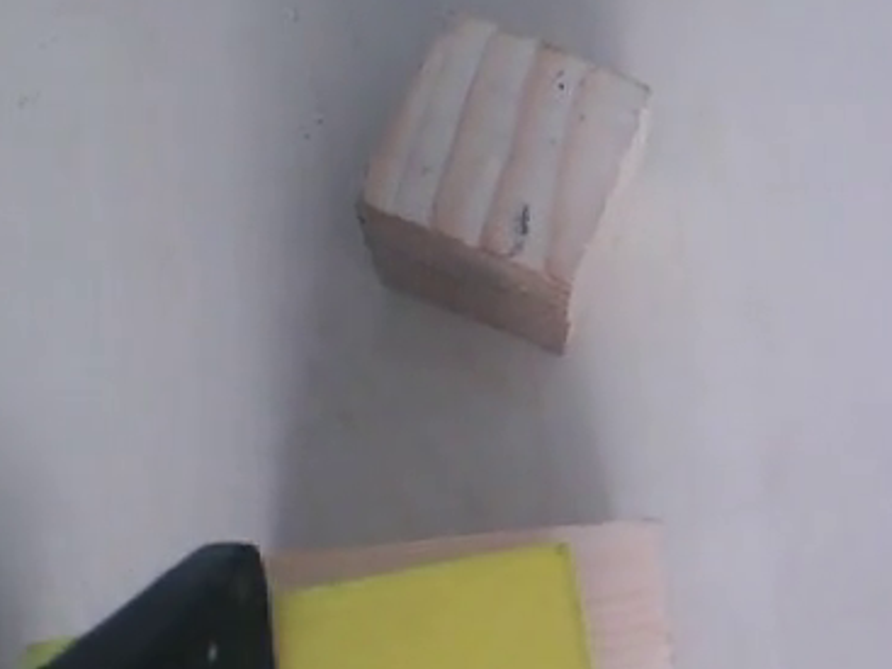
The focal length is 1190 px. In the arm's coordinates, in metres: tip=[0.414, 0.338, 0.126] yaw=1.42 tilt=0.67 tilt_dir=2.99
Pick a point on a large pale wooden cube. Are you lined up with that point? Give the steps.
Large pale wooden cube: at (509, 154)
Spot straight below the gripper: (607, 644)
Offset right in the picture ≈ -0.021 m
Offset up in the picture ≈ 0.101 m
Picture right, in the arm's axes = (cos(yaw), sin(yaw)) = (cos(1.42), sin(1.42)) = (0.150, 0.989)
Picture up, in the arm's axes = (-sin(yaw), cos(yaw)) = (-0.989, 0.150)
Move = offset right × picture right + offset up × picture up = -0.021 × (0.150, 0.989) + 0.101 × (-0.989, 0.150) = (-0.103, -0.006) m
New position = tip + move = (0.414, 0.338) + (-0.103, -0.006) = (0.311, 0.332) m
Distance to move = √((-0.103)² + (-0.006)²) = 0.103 m
Lined up (within 0.02 m)? 0.103 ≥ 0.02, so no
